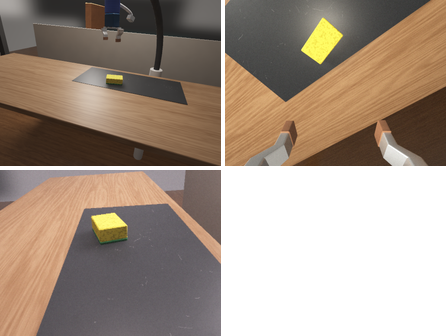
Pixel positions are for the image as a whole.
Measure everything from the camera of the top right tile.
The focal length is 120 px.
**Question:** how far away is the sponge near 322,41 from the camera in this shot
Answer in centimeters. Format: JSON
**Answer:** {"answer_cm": 28.5}

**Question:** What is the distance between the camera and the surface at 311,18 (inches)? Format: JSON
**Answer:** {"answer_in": 11.5}

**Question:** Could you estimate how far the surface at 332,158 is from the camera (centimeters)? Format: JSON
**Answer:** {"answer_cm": 226.8}

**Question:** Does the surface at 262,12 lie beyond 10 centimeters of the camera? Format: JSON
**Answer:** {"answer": true}

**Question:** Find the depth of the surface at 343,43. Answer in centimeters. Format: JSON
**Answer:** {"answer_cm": 32.6}

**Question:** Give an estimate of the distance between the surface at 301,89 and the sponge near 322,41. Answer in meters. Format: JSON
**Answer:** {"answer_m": 0.180}

